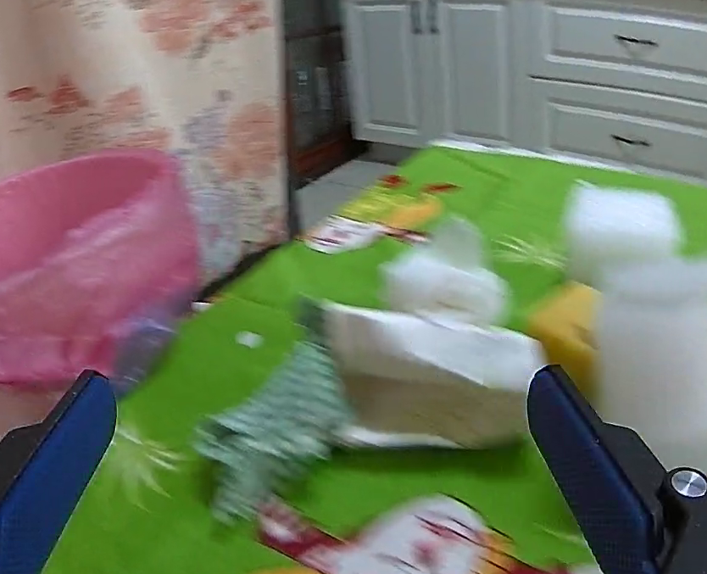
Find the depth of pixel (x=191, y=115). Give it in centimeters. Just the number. 62.1
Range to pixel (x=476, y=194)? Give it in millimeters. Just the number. 432
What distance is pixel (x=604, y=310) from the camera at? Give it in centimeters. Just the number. 18.7
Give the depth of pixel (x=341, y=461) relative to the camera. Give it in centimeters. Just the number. 22.5
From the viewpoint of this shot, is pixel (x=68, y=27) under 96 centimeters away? Yes.
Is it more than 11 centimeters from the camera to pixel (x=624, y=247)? Yes.
